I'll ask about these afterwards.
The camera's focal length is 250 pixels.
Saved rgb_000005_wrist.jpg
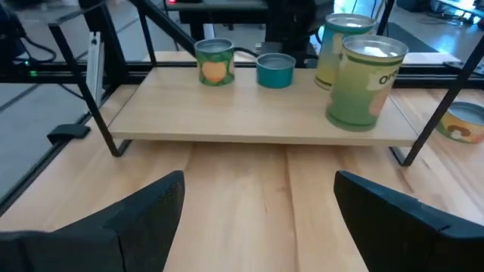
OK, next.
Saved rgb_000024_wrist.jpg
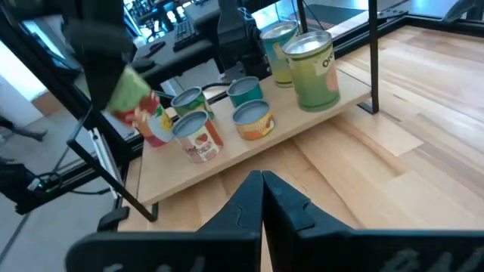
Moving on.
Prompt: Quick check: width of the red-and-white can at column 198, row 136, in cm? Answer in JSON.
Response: {"result_cm": 5.6}

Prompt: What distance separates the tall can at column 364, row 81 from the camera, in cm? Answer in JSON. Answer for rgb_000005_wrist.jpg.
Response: {"result_cm": 27.0}

